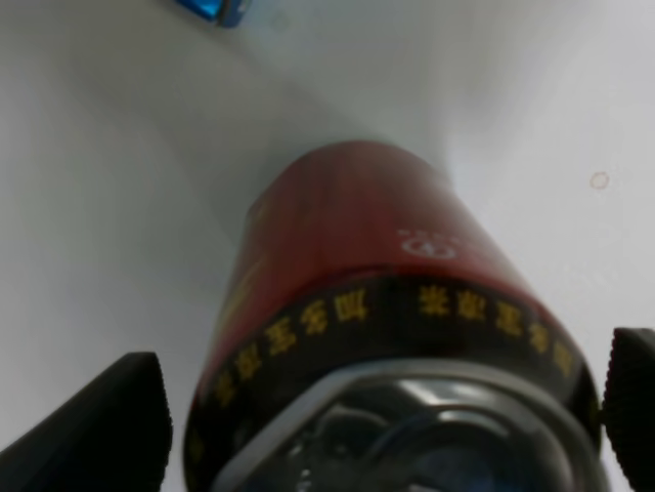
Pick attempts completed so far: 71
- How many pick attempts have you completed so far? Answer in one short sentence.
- You have completed 71 pick attempts so far.
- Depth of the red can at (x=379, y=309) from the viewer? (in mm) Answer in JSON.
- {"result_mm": 80}
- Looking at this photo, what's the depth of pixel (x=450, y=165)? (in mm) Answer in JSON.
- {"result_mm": 175}
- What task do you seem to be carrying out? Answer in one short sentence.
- You seem to be lining up to grasp a drink can, or to have just let go of it.
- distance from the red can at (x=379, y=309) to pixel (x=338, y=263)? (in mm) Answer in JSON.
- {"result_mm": 13}
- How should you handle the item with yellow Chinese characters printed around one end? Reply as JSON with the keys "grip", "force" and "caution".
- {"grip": "close evenly on both sides of the body", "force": "gentle but firm", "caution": "avoid denting the thin metal or tipping it in case it holds liquid"}
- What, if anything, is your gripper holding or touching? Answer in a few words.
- Nothing clearly; its fingers are open.
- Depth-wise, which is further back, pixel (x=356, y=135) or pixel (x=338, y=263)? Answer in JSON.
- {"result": "pixel (x=356, y=135)"}
